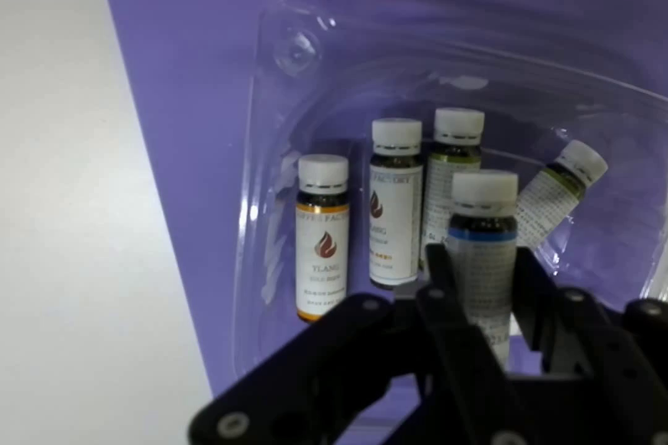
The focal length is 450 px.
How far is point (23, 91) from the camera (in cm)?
18.2
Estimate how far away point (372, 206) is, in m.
0.209
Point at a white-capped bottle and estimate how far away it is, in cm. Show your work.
Position in the image: (323, 169)
Opposite edges: (295, 238), (348, 238)
Size in the image = 348 - 295 = 53 px
Actual size ≈ 2.4 cm
Distance = focal length * actual size / size in the image = 450 * 2.4 / 53 = 20.4 cm
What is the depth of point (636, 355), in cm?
9.4
